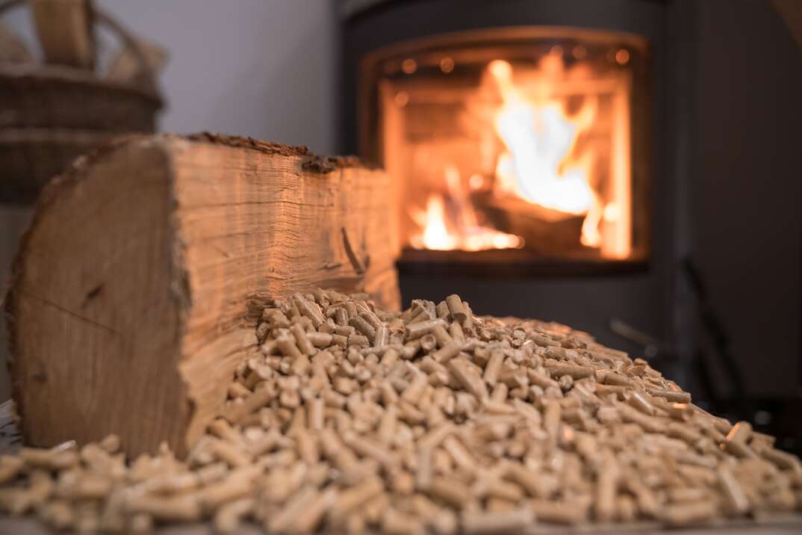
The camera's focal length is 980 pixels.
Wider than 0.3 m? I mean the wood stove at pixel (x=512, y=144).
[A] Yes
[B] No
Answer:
[A]
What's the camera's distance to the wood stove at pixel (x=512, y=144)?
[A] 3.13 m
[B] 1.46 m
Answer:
[B]
